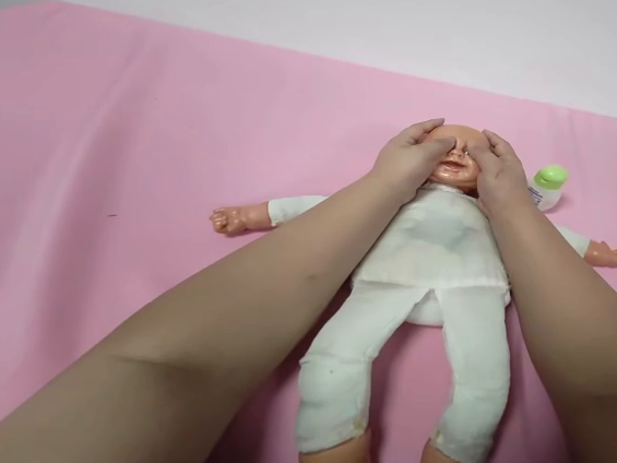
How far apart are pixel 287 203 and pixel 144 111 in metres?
0.34

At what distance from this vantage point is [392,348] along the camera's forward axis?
1.157 feet

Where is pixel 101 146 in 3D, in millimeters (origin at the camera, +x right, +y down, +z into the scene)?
(-244, -151, 581)

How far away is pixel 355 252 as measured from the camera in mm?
371

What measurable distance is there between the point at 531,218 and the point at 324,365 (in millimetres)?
246

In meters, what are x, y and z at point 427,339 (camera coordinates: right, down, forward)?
(0.109, 0.138, 0.347)

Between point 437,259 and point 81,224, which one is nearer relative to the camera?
point 437,259

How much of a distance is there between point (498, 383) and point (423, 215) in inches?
8.08

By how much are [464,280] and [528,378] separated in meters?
0.14

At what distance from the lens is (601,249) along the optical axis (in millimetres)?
351

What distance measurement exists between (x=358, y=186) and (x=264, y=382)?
214 millimetres

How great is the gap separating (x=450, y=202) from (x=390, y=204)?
0.233ft

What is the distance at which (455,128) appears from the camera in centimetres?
39.5

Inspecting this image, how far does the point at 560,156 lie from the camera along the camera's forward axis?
48.8cm

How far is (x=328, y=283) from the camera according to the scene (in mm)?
351

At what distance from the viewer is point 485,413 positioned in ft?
0.83

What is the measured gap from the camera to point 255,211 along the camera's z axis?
1.465 feet

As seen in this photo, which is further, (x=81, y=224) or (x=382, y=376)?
(x=81, y=224)

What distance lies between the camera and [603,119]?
1.842 ft

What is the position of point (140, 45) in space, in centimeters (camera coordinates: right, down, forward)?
(-29.7, -45.3, 75.5)
